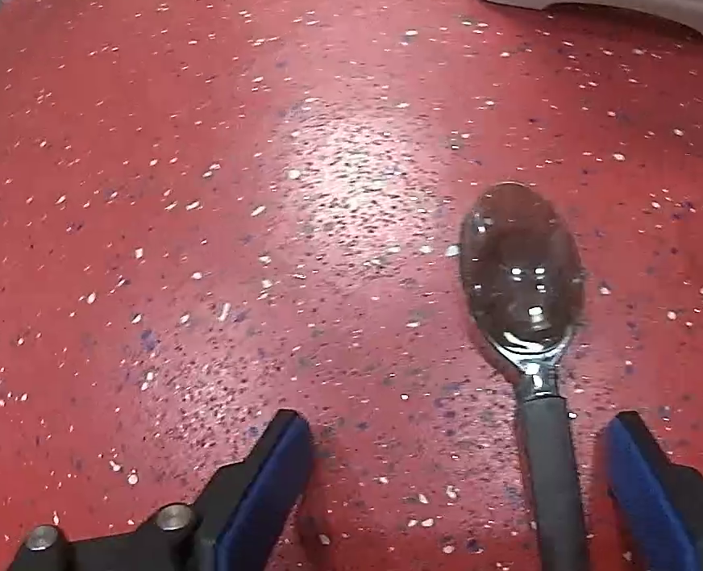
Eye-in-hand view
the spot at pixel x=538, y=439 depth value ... 4.1 inches
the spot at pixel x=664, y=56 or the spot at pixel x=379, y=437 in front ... The spot at pixel x=379, y=437
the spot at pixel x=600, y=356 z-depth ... 4.4 inches
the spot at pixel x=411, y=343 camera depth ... 4.8 inches
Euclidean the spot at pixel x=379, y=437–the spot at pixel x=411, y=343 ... 1.0 inches
